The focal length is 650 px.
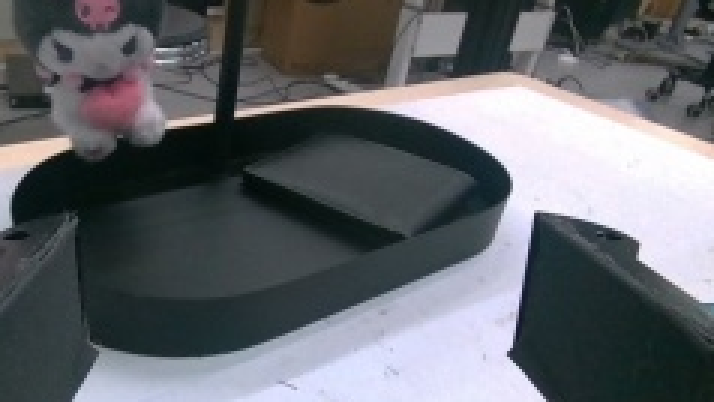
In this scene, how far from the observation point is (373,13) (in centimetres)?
266.8

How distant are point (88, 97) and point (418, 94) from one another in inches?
15.13

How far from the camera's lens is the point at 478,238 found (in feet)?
1.21

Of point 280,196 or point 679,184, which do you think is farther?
point 679,184

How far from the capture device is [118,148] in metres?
0.35

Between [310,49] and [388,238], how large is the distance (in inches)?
90.40

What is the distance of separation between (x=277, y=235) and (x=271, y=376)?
109 millimetres

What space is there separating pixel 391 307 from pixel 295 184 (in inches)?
4.15

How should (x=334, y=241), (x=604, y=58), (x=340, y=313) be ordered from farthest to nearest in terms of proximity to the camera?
1. (x=604, y=58)
2. (x=334, y=241)
3. (x=340, y=313)

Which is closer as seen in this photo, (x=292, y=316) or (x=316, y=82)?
(x=292, y=316)

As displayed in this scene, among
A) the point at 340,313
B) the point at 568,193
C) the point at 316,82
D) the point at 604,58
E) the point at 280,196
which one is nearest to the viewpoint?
the point at 340,313

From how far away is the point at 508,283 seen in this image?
0.36 metres

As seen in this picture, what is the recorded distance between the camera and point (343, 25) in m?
2.60

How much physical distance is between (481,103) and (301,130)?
0.25 m

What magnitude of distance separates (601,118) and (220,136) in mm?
413

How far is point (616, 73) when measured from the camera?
343.4 centimetres

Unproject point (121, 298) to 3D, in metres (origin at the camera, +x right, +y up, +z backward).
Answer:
(-0.091, -0.037, -0.239)

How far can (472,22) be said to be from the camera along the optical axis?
1.62 metres

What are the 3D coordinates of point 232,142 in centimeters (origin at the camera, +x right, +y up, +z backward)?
(-7.8, 3.6, -40.3)

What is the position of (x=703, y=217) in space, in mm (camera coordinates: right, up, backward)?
(234, -13, -492)

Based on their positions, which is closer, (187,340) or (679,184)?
(187,340)

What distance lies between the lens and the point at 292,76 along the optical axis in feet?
8.51

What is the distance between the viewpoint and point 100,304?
9.50 inches
